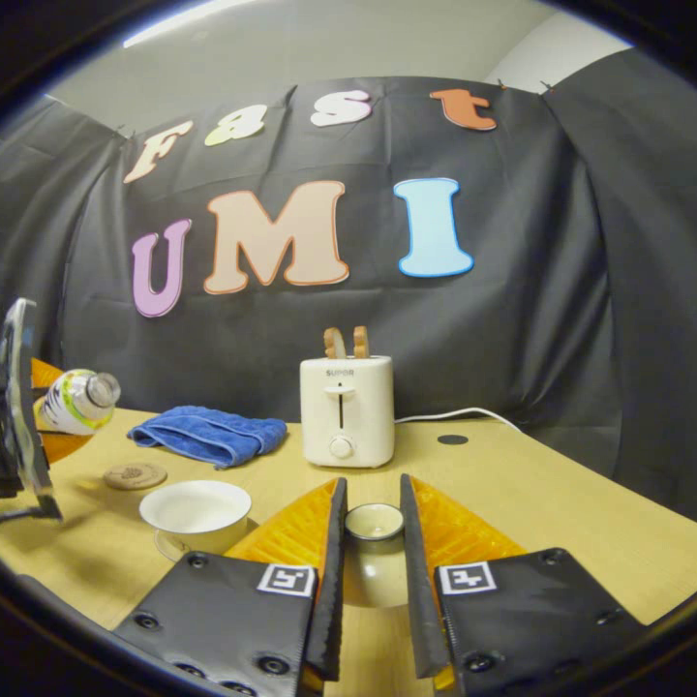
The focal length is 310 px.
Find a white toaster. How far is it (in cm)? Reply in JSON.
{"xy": [343, 383], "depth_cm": 42.8}
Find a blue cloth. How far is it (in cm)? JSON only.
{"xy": [205, 434], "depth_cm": 45.4}
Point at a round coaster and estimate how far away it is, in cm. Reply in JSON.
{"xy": [136, 475], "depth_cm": 31.0}
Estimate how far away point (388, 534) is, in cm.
10.6
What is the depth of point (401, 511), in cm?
12.0
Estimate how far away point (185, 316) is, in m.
0.759
